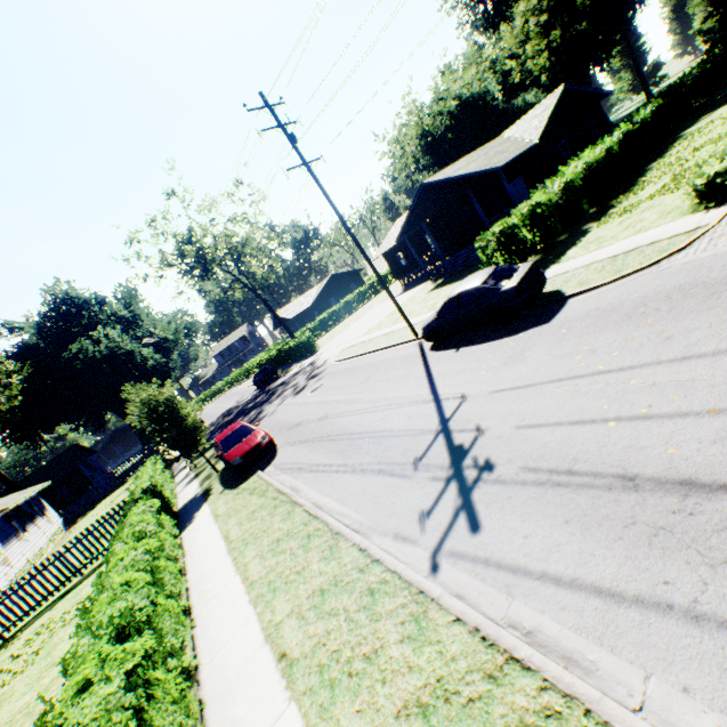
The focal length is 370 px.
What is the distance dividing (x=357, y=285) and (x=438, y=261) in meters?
33.3

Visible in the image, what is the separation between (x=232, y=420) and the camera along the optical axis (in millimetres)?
31252

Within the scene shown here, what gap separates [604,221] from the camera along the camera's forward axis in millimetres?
15084

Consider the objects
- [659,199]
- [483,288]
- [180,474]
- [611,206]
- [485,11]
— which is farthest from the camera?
[485,11]

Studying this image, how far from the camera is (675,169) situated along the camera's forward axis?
15.7 meters

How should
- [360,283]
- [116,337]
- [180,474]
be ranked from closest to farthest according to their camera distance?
[180,474] → [116,337] → [360,283]

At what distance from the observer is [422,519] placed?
618 centimetres

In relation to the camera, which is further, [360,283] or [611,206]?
[360,283]

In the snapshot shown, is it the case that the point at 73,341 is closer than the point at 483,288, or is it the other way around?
the point at 483,288

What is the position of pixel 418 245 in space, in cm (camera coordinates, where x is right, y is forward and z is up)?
(557, 3705, 1197)

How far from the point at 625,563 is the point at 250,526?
342 inches

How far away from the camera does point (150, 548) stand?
854cm

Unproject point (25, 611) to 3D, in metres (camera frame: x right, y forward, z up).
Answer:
(-14.20, 15.41, -10.40)

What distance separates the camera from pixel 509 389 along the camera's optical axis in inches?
320

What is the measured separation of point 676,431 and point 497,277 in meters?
7.77

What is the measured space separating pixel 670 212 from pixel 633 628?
521 inches

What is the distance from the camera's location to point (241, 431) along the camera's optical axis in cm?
1563

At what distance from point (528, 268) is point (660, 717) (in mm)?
10557

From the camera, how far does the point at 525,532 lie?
4787mm

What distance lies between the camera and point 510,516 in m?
5.15

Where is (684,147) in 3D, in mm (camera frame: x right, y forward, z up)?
(16072, 18240, 10823)

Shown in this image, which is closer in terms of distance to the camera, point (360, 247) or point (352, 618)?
point (352, 618)

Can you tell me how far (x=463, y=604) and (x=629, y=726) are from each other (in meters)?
1.79
